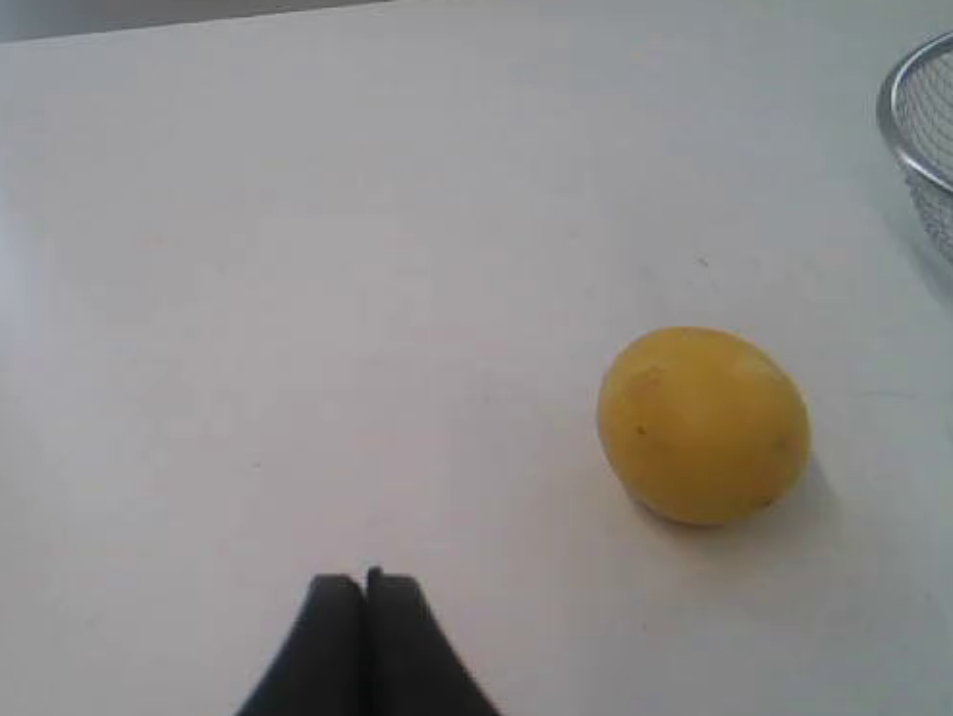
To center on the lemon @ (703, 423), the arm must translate right.
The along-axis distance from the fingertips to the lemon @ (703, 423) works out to 14.0 cm.
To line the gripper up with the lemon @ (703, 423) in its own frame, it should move 9.5 cm right and 2.8 cm down.
